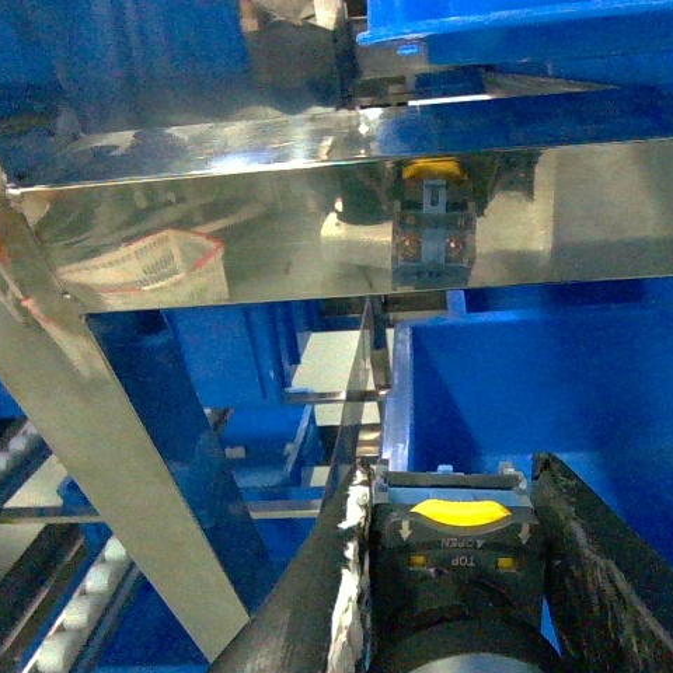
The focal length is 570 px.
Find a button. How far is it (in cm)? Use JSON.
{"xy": [460, 511], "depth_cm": 8.9}
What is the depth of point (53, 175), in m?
0.152
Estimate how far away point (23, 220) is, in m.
0.146
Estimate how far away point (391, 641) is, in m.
0.080
